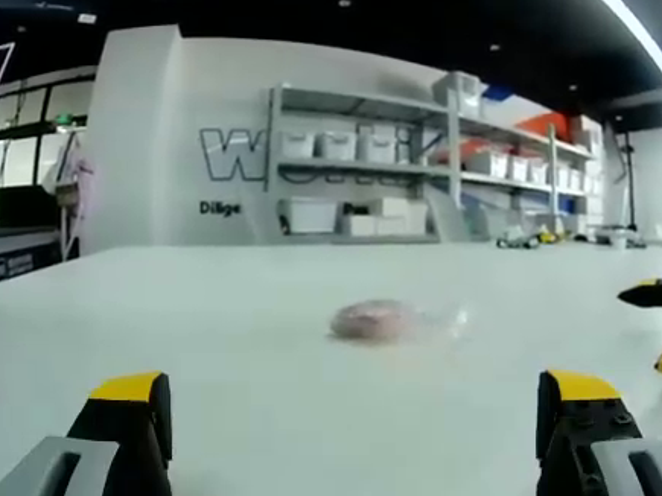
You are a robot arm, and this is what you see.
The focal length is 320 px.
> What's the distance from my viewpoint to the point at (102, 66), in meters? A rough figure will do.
Approx. 2.11 meters
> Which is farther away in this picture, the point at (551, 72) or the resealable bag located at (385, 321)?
The point at (551, 72)
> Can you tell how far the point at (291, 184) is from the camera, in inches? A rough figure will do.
Approx. 118 inches
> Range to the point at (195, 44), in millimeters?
Approx. 2608 millimeters
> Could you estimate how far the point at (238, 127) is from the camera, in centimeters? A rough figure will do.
Approx. 283 centimeters
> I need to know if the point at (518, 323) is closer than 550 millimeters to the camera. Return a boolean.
True
